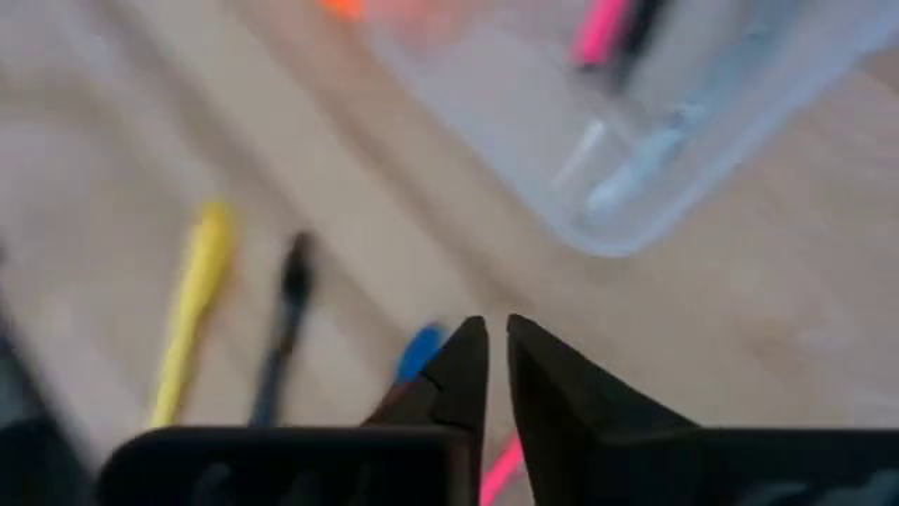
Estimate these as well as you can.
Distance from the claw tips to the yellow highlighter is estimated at 16.0 cm.
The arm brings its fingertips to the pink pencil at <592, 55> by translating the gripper 4.2 cm to the right, 6.6 cm up and 9.1 cm forward.
